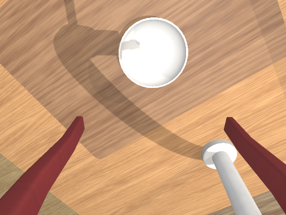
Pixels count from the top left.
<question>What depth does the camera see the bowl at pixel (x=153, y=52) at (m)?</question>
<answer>0.413</answer>
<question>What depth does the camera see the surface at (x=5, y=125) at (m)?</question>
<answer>0.502</answer>
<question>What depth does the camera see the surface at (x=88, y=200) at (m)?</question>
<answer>0.632</answer>
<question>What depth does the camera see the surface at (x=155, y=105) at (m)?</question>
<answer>0.474</answer>
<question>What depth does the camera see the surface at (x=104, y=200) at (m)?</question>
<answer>0.632</answer>
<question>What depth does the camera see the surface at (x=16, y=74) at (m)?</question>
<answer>0.439</answer>
